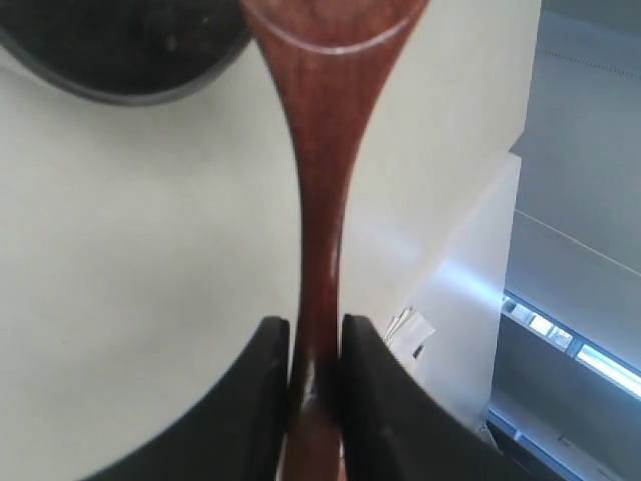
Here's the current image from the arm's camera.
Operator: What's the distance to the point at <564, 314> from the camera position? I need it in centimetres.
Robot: ~194.7 cm
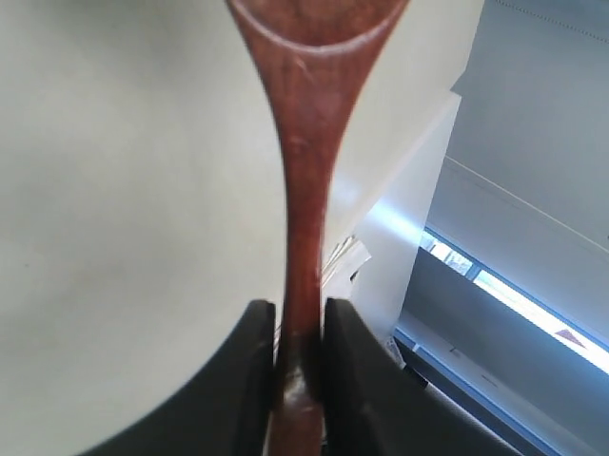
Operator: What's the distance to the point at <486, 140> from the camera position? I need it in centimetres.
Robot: ~129.9 cm
